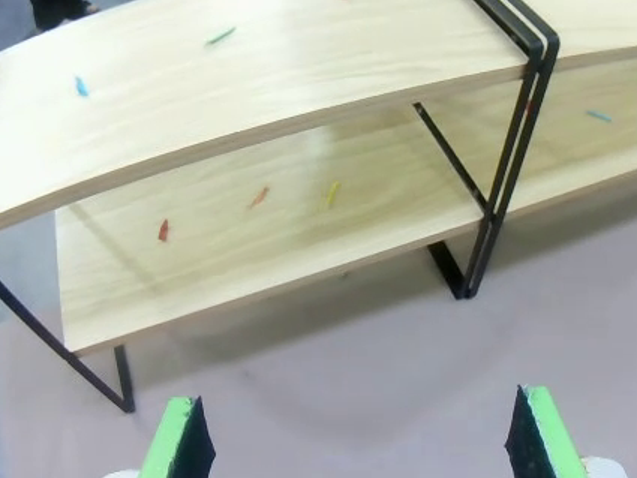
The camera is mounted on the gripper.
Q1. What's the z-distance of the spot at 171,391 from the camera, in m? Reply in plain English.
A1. The z-distance from the camera to the spot at 171,391 is 0.579 metres.

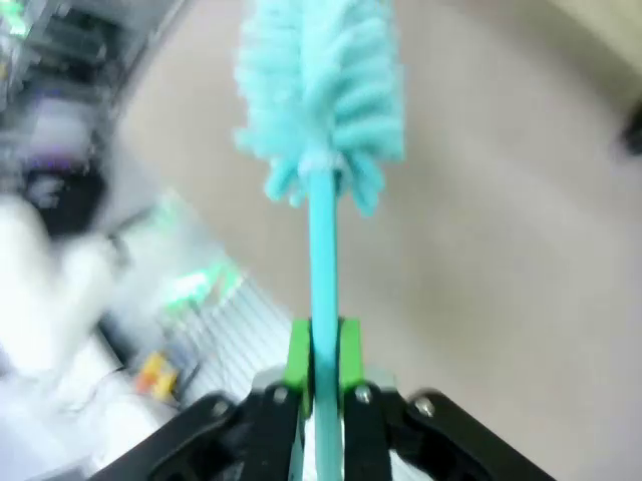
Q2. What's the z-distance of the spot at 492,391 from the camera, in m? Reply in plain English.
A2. The z-distance from the camera to the spot at 492,391 is 0.361 metres.

